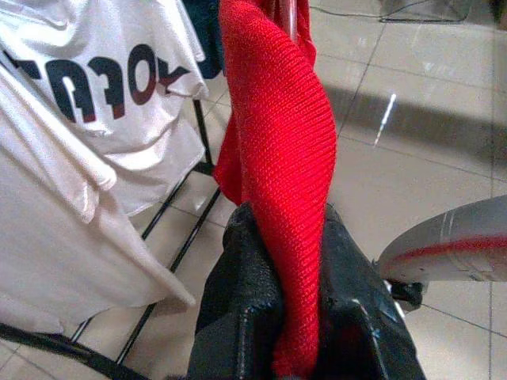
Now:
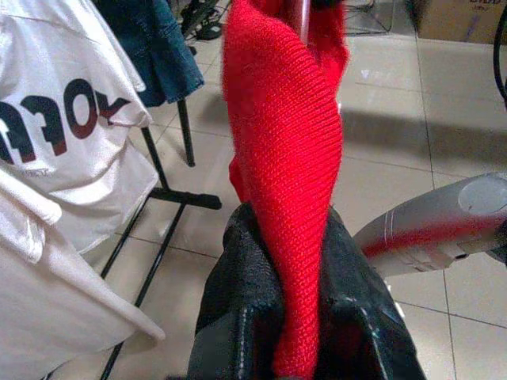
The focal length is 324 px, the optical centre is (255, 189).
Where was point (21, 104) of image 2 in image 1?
[89, 64]
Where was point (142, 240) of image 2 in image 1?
[182, 211]
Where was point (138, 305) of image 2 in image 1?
[173, 270]
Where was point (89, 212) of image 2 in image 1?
[138, 179]
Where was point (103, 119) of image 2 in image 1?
[161, 87]
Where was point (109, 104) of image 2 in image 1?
[169, 72]
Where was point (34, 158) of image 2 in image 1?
[94, 119]
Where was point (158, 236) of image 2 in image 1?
[197, 209]
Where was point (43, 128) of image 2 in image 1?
[105, 90]
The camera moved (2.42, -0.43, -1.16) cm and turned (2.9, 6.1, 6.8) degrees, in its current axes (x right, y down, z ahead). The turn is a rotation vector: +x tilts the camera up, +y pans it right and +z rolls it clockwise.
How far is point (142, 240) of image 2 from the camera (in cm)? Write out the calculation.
In image 1: (182, 211)
Lens distortion: small
Without the rotation = (182, 211) rotated by (-2.9, -6.1, -6.8) degrees = (149, 239)
Shift in x = 149 - 142 = 7 px, too small to triangulate
Depth by eye ≈ 102.9 cm
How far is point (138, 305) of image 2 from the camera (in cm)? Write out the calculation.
In image 1: (173, 270)
Lens distortion: small
Without the rotation = (173, 270) rotated by (-2.9, -6.1, -6.8) degrees = (145, 302)
Shift in x = 145 - 138 = 7 px, too small to triangulate
Depth by eye ≈ 89.7 cm
